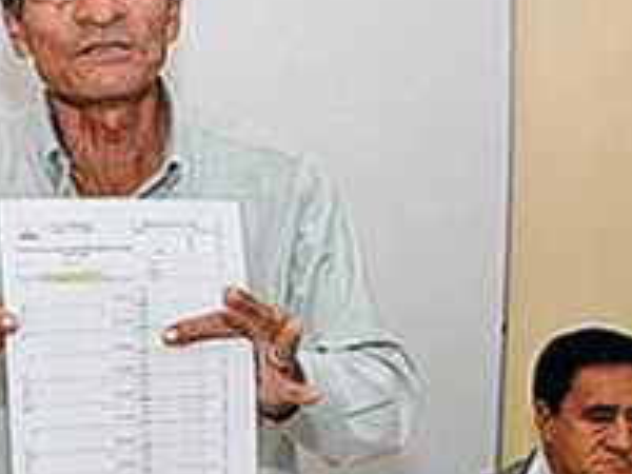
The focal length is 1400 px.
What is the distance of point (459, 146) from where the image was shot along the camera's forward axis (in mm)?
2841

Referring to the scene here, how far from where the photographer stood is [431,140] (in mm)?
2826

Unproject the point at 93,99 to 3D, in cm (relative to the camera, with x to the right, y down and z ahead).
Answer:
(-27, -17, 169)

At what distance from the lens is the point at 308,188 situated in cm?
181

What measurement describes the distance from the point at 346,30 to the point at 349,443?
1.28m

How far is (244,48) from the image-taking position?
272 cm

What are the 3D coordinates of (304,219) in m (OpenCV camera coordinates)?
(-0.02, -0.02, 1.80)

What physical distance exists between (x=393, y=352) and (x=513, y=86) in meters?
1.27

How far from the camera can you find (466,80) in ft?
9.33

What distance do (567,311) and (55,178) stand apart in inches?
59.0

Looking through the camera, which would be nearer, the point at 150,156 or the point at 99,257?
the point at 99,257

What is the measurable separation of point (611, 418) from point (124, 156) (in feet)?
3.06

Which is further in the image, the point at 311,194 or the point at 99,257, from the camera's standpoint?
the point at 311,194

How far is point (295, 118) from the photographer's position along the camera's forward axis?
9.02 ft

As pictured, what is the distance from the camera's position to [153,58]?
1.69m

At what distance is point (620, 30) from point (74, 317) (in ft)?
5.93

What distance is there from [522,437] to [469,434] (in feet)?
0.48

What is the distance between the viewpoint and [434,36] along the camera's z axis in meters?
2.82

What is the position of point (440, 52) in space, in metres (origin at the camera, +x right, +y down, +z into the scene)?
(0.24, -0.36, 2.83)

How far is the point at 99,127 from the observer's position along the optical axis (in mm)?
1733
